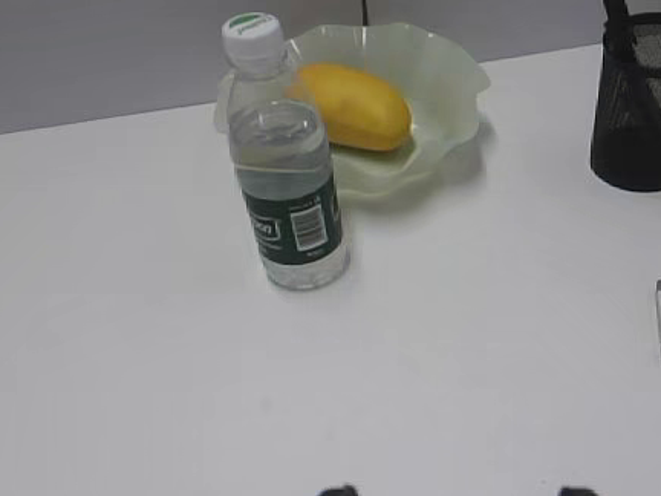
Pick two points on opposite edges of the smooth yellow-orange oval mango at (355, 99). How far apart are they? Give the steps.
Actual size ~ 6.0 cm
Edges: (346, 144), (361, 70)
Size in the image = sqrt((361 - 346)**2 + (144 - 70)**2) = 76 px
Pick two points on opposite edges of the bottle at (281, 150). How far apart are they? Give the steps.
Actual size ~ 5.5 cm
Edges: (233, 159), (328, 142)
Size in the image = sqrt((328 - 233)**2 + (159 - 142)**2) = 97 px
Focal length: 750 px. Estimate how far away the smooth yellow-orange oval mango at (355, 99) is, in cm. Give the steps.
Depth = focal length * actual size / size in the image = 750 * 6.0 / 76 = 59.2 cm
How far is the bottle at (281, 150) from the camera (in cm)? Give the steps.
Depth = focal length * actual size / size in the image = 750 * 5.5 / 97 = 42.5 cm
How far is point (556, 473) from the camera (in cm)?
40.6
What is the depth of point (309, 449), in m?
0.421
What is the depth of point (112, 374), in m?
0.465
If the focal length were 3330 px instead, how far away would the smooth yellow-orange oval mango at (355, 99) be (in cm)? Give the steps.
Depth = focal length * actual size / size in the image = 3330 * 6.0 / 76 = 262.9 cm
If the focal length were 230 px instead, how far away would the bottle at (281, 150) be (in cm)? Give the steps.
Depth = focal length * actual size / size in the image = 230 * 5.5 / 97 = 13.0 cm
